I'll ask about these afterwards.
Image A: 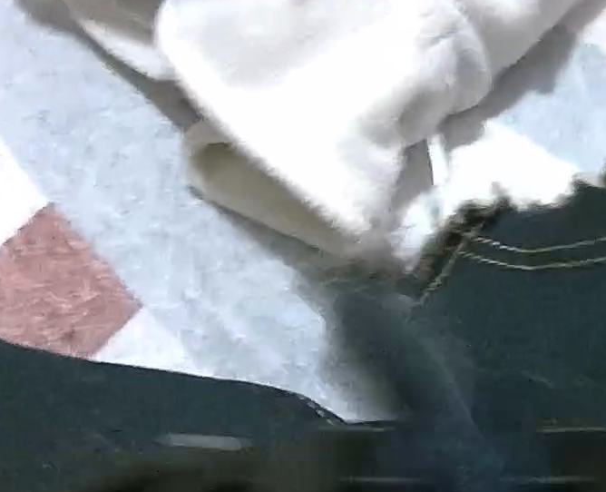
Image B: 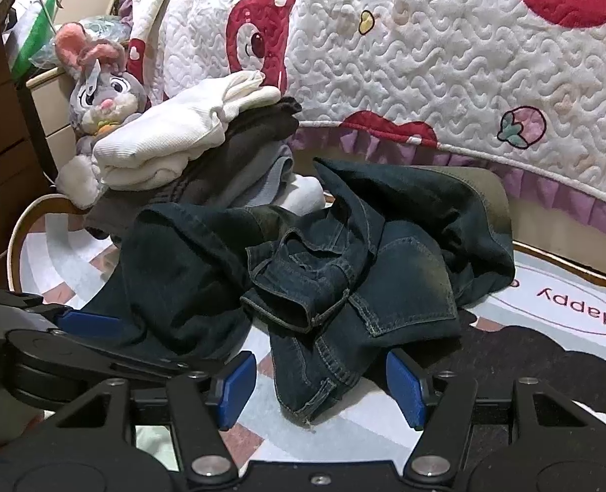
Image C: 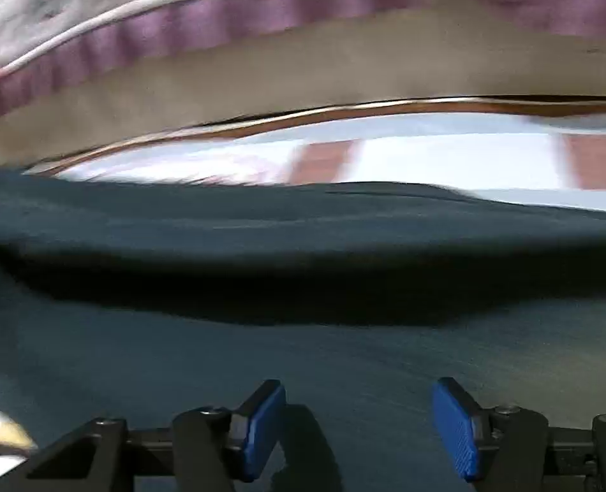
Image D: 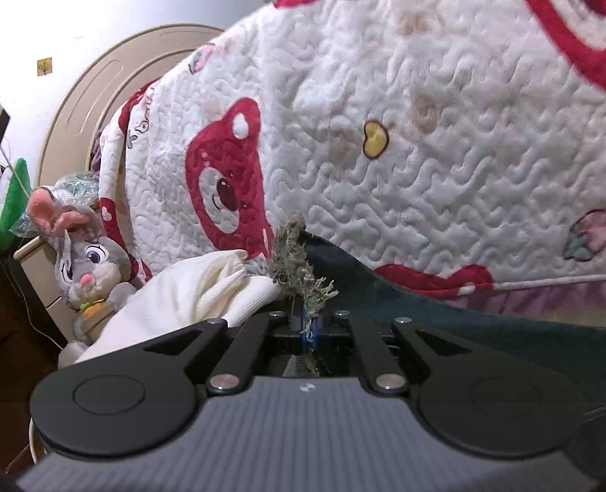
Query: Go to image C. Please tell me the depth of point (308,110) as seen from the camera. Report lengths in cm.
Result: Estimated at 36.7 cm.
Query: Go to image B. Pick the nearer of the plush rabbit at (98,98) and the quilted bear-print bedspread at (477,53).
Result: Should be the quilted bear-print bedspread.
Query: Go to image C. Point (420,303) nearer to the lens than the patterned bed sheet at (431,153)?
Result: yes
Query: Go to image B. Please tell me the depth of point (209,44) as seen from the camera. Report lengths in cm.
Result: Around 72.2 cm.
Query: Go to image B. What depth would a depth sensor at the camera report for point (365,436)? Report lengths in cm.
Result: I'd say 32.2 cm.
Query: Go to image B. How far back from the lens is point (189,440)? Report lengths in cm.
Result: About 6.3 cm from the camera.
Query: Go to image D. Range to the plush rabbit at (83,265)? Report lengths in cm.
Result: Roughly 47.9 cm.
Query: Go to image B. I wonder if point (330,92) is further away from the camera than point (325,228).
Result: yes
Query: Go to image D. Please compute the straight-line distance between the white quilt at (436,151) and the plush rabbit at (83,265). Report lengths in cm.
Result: Roughly 67.0 cm in a straight line.
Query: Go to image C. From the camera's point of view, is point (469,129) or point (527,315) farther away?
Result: The more distant is point (469,129).
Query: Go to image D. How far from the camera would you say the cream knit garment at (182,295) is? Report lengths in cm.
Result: About 24.7 cm from the camera.
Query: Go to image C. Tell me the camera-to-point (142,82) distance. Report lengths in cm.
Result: I'd say 38.2 cm.
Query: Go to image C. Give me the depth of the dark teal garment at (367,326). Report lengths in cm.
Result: The dark teal garment at (367,326) sits about 17.2 cm away.
